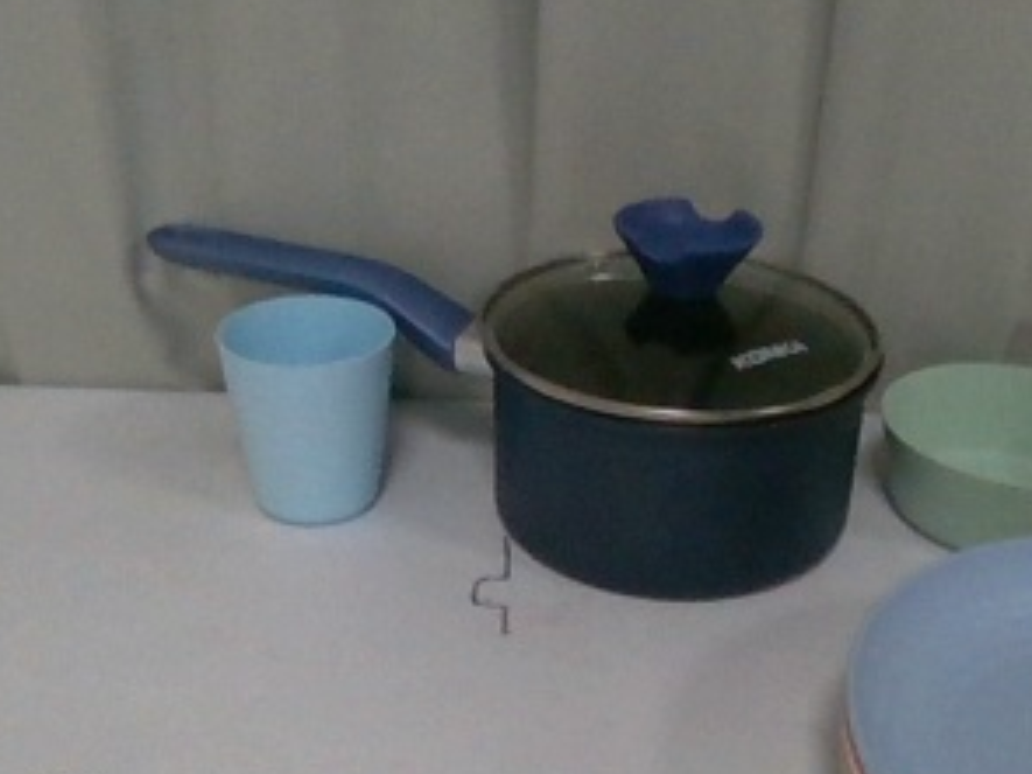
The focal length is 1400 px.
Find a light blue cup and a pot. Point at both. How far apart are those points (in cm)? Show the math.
Light blue cup: pixel (337, 411), depth: about 59.5 cm
Pot: pixel (680, 509), depth: about 55.1 cm
Gap in the image plane: about 14.7 cm
Depth gap = 59.5 - 55.1 = 4.4 cm
Total distance = sqrt(gap in the image plane^2 + depth gap^2) = sqrt(14.7^2 + 4.4^2) = 15.3 cm
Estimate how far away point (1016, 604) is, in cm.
52.4
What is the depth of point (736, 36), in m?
0.600
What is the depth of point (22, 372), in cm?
72.2
